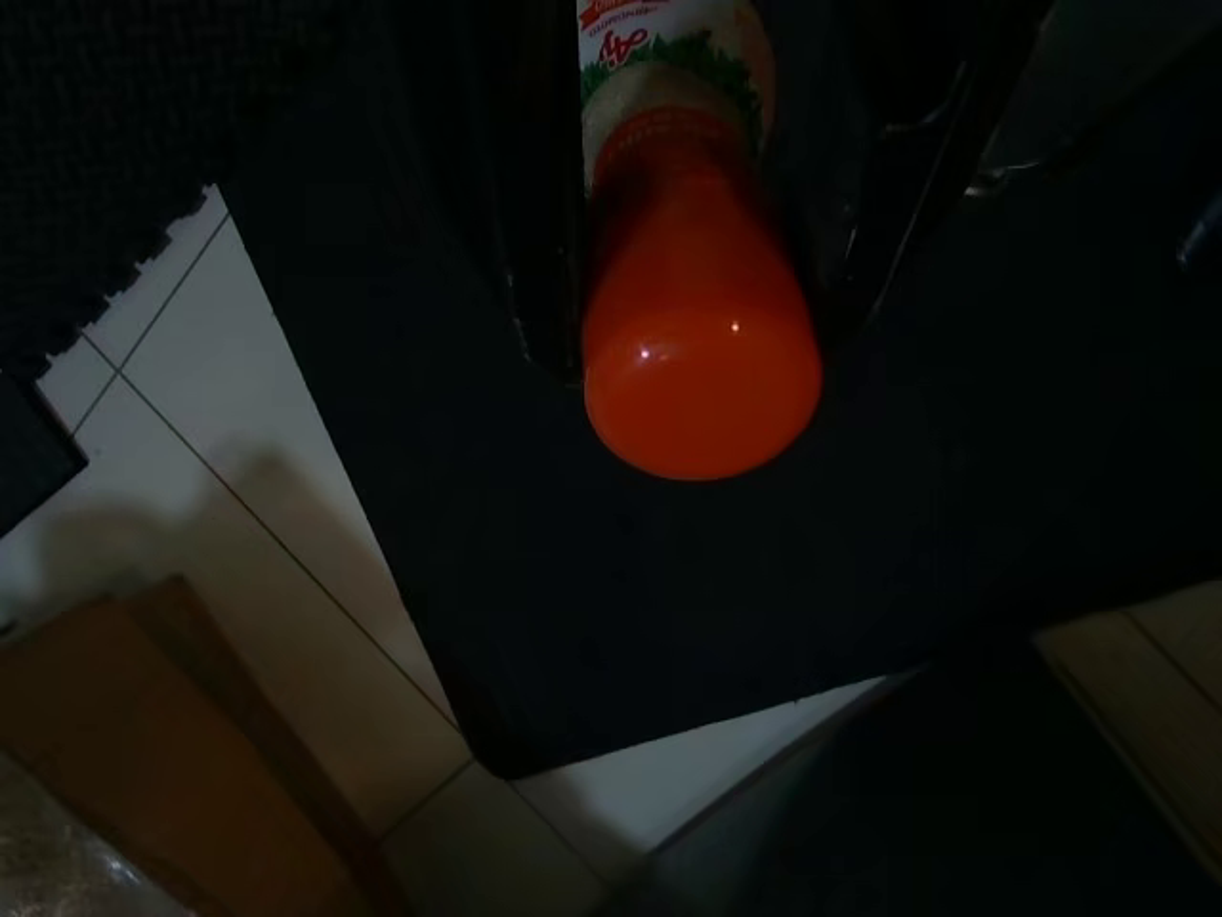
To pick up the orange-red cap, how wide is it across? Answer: 2.2 cm
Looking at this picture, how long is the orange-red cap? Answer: 3.8 cm
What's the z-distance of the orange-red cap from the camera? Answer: 7.1 cm
